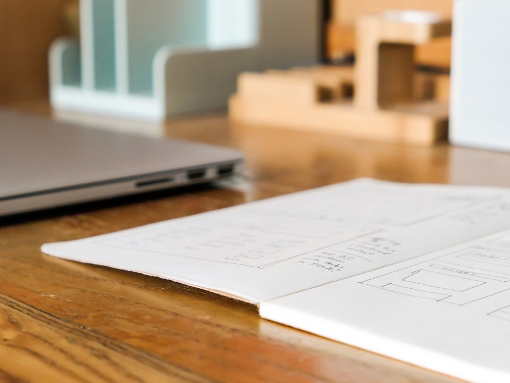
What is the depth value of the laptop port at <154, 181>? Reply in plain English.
Somewhere near 25.9 inches.

